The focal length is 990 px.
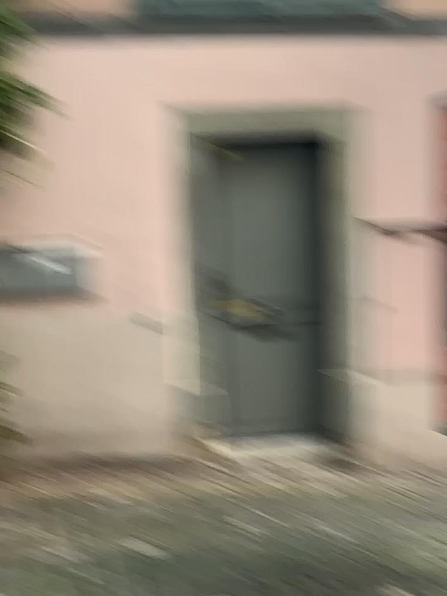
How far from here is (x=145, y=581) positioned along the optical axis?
372 cm

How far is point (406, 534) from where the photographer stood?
441cm

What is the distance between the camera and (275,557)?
4.06 metres

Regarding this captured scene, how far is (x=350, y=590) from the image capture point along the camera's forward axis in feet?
12.0

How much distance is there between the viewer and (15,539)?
13.9ft
